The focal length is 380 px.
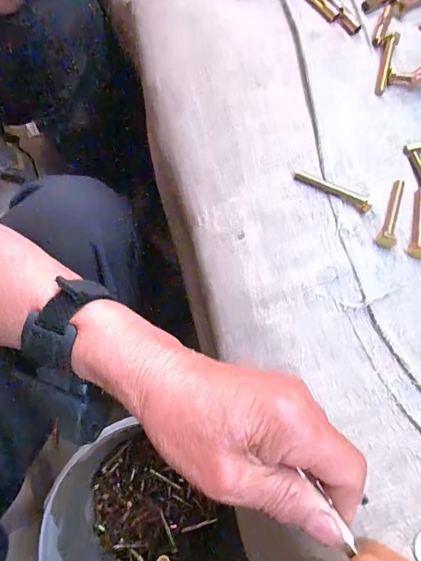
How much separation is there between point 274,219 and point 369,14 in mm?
260

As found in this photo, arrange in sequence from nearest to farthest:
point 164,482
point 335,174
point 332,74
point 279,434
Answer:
point 279,434 < point 335,174 < point 332,74 < point 164,482

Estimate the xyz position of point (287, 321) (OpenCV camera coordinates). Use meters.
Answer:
(0.054, 0.029, 0.267)

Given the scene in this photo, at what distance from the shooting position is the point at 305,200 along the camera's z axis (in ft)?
0.998

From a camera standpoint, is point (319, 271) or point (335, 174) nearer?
point (319, 271)

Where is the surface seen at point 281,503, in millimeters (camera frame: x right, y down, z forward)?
(33, 105, 177)

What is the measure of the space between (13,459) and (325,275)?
37.8 centimetres

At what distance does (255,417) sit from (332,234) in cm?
17.2

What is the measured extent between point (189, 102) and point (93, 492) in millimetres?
613

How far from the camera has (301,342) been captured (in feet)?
0.865

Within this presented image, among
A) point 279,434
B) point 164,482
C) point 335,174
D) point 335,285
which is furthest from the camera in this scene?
point 164,482

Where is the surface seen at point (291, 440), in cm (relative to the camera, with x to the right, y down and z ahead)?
(3.7, 7.3, 17.3)

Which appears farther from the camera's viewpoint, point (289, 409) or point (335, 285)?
point (335, 285)

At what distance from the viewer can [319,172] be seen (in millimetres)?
313

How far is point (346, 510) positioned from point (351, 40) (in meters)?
0.399

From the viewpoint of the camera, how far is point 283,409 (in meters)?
0.177

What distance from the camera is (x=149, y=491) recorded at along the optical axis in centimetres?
62.3

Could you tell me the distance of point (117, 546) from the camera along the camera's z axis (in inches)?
24.24

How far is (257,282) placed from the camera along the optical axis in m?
0.279

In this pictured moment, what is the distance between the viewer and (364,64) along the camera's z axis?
0.360m

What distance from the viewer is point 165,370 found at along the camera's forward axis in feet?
0.662

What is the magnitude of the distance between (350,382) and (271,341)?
6.1 centimetres

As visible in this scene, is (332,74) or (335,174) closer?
(335,174)
